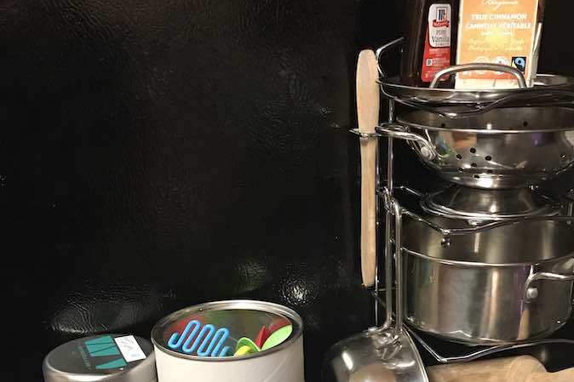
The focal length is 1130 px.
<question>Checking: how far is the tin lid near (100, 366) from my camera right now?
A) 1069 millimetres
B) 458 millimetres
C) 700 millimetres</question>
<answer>C</answer>
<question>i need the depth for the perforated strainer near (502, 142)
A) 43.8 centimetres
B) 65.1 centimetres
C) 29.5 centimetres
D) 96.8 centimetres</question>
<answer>B</answer>
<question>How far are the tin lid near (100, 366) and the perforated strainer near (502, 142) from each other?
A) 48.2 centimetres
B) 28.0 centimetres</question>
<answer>B</answer>
